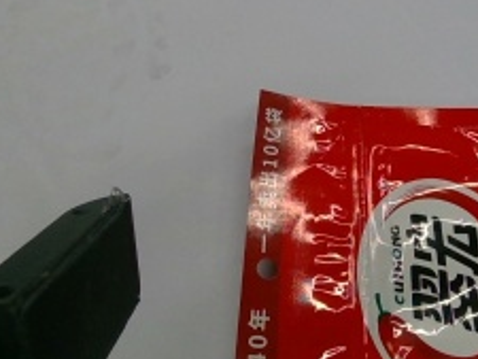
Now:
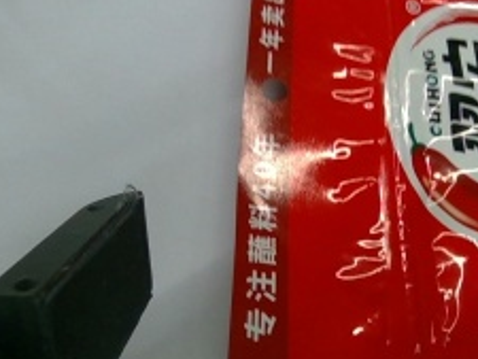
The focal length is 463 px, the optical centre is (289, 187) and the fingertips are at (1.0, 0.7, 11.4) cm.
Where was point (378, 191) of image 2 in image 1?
[349, 354]
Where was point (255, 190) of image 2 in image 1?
out of view
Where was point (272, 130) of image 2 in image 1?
[265, 304]
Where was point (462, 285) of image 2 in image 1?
out of view
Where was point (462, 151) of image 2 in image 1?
[420, 319]
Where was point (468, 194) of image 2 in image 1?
[424, 358]
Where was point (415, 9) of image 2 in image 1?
[385, 187]
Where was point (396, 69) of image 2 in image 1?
[368, 242]
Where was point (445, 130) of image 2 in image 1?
[407, 299]
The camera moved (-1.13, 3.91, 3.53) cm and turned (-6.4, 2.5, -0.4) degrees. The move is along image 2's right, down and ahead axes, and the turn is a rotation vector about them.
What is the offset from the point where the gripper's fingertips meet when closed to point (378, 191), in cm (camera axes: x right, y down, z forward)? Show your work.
Same point in image 1: (349, 354)
Lens distortion: small
Corrected for the turn = (349, 354) rotated by (6.4, -2.5, 0.4) degrees = (326, 297)
Parallax in y = 297 - 191 = 106 px
Pixels from centre = 297 - 187 = 110 px
Depth = (focal length * move down - pixels from centre * move ahead) / parallax = (463 * 3.91 - 110 * 3.53) / 106 = (1810.33 - 388.3) / 106 = 1422.03 / 106 = 13.4 cm
Right of the camera = (x - centre x) * depth / focal length = (378 - 289) * 13.4 / 463 = 2.6 cm
Down from the camera = (y - centre y) * depth / focal length = (191 - 187) * 13.4 / 463 = 0.1 cm
Offset = (right, down, depth) - fingertips = (2.6, 0.1, 13.4) - (1.0, 0.7, 11.4) = (1.6, -0.6, 2.0) cm
Is that point where the fingertips would close? no
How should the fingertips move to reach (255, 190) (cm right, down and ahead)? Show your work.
Same point in image 1: out of view, so can't triangulate
Depth: about 12.6 cm
Right of the camera = (x - centre x) * depth / focal length = (255 - 289) * 12.6 / 463 = -0.9 cm
Down from the camera = (y - centre y) * depth / focal length = (190 - 187) * 12.6 / 463 = 0.1 cm
Offset = (right, down, depth) - fingertips = (-0.9, 0.1, 12.6) - (1.0, 0.7, 11.4) = (-1.9, -0.6, 1.2) cm
Is that point where the fingertips would close? maybe
